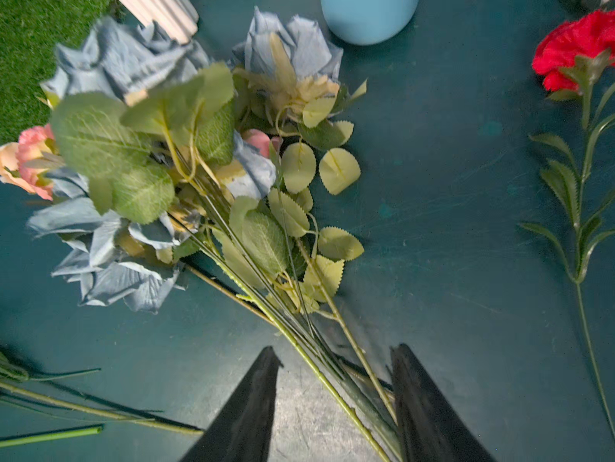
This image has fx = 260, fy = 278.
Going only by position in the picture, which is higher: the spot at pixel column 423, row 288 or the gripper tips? The spot at pixel column 423, row 288 is higher in the picture.
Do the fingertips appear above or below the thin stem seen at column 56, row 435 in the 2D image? In the 2D image, the fingertips are above the thin stem seen at column 56, row 435.
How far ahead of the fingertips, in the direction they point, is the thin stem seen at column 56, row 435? Something like 0.071m.
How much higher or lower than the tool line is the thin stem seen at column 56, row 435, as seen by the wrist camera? Target offset 0.199m down.
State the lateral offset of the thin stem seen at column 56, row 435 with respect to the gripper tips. Maybe 0.264m left.
